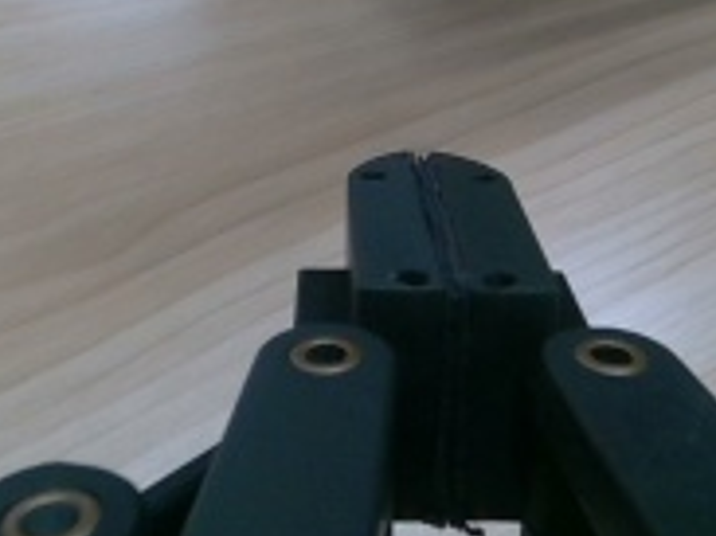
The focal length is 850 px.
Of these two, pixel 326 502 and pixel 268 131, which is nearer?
pixel 326 502

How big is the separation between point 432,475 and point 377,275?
22 millimetres

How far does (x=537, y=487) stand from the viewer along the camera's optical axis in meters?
0.084

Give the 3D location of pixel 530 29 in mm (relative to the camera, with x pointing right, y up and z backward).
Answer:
(55, 77, -269)

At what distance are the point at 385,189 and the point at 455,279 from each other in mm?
29

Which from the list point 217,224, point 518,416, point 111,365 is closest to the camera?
point 518,416

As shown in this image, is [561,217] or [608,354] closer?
[608,354]

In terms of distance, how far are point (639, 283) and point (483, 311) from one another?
0.469 ft

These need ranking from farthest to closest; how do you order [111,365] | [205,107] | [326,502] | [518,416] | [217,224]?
[205,107]
[217,224]
[111,365]
[518,416]
[326,502]

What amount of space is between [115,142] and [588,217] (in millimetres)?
127

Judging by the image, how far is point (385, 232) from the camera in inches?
3.89

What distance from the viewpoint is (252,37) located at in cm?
25.2

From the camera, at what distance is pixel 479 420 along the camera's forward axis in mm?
89

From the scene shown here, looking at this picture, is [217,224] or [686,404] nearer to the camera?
[686,404]

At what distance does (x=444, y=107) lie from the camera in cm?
24.5

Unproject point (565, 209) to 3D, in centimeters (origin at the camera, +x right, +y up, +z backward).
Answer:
(5.6, 1.6, -22.8)

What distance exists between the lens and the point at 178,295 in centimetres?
20.0

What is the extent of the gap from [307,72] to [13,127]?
8.2 centimetres

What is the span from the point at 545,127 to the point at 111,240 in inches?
4.93

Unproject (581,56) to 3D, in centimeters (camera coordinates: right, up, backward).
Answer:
(7.0, 6.7, -26.5)

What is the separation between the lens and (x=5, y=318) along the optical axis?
191mm

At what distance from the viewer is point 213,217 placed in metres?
0.213

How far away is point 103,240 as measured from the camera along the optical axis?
20.6cm
